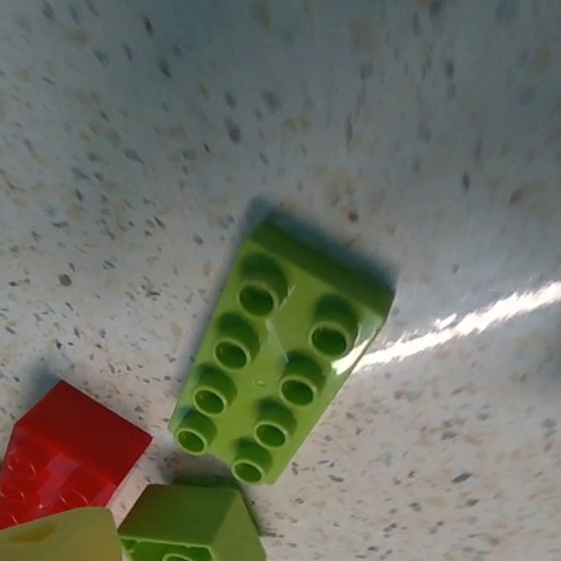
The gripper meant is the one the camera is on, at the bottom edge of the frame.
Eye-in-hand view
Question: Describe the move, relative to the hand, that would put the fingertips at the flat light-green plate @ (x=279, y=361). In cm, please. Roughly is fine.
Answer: 1 centimetre to the left, 2 centimetres up and 3 centimetres forward

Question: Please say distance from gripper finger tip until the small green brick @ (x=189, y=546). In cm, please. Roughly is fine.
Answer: 7 centimetres

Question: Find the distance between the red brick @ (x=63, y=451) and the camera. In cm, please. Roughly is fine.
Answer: 14 centimetres

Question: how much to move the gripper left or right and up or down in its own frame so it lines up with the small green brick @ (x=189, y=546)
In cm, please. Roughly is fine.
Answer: 4 centimetres left and 4 centimetres down

